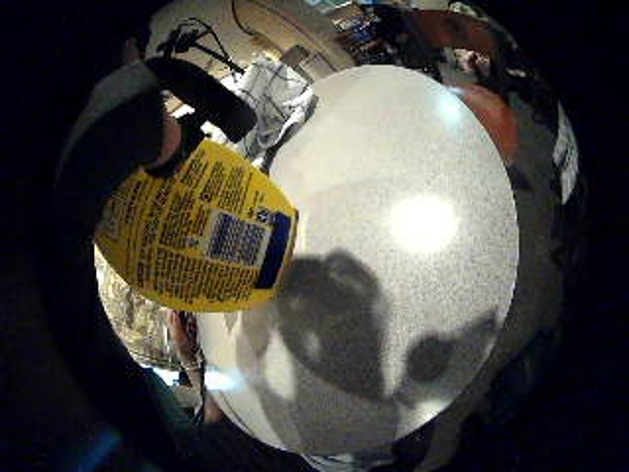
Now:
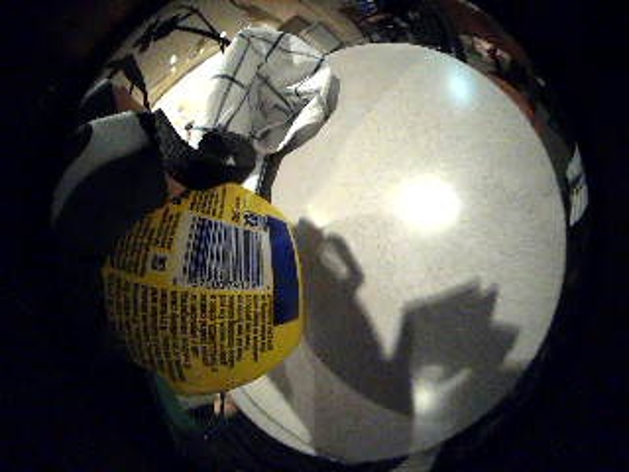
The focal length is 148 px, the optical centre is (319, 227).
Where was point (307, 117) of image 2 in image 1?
[294, 118]
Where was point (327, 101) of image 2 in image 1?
[307, 109]
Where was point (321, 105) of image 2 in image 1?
[303, 111]
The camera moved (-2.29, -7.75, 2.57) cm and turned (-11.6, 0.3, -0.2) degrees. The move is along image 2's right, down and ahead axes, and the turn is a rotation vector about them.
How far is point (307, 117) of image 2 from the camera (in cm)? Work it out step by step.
Match in image 1: (294, 118)
Lens distortion: too large to triangulate
Depth ≈ 11.6 cm
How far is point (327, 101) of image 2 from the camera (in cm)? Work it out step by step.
Match in image 1: (307, 109)
Lens distortion: too large to triangulate
Depth ≈ 11.5 cm
